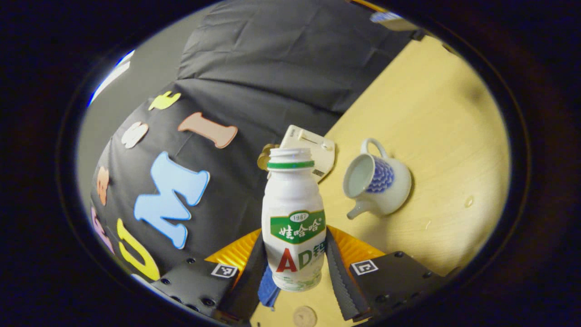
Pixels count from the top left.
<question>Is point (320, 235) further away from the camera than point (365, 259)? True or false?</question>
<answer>true</answer>
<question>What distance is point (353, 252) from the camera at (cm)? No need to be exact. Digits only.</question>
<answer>8</answer>
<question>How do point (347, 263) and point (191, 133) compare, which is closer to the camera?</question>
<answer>point (347, 263)</answer>
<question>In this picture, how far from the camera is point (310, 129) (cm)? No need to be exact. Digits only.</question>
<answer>62</answer>
